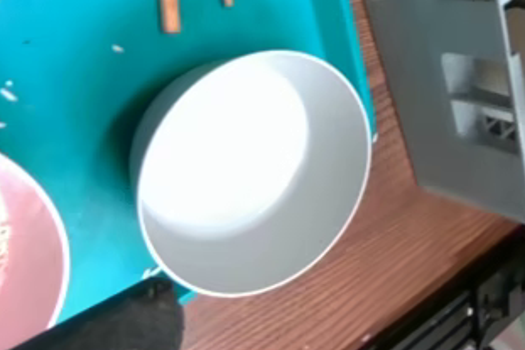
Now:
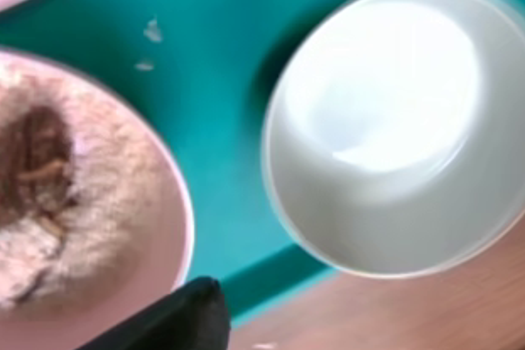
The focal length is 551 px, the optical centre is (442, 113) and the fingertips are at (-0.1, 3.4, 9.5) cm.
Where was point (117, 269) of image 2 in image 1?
out of view
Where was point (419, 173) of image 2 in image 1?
[260, 207]
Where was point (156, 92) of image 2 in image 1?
[15, 145]
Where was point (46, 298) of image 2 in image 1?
out of view
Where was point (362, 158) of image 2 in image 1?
[211, 199]
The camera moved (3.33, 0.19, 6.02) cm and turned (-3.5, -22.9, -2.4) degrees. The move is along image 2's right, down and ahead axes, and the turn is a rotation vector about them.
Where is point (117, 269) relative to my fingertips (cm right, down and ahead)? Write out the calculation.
Same point in image 1: out of view, so can't triangulate
Depth ≈ 20.5 cm
Right of the camera = (x − centre x) × depth ÷ focal length = (117 − 442) × 20.5 ÷ 551 = -12.1 cm
Down from the camera = (y − centre y) × depth ÷ focal length = (269 − 113) × 20.5 ÷ 551 = 5.8 cm
Offset = (right, down, depth) − fingertips = (-12.1, 5.8, 20.5) − (-0.1, 3.4, 9.5) = (-12.0, 2.4, 11.0) cm
Between the fingers? no
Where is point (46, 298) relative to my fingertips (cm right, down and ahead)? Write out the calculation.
Same point in image 1: out of view, so can't triangulate
Depth ≈ 19.8 cm
Right of the camera ≈ -14.4 cm
Down from the camera ≈ 6.7 cm
Offset = (right, down, depth) − fingertips = (-14.4, 6.7, 19.8) − (-0.1, 3.4, 9.5) = (-14.3, 3.3, 10.3) cm
Between the fingers? no
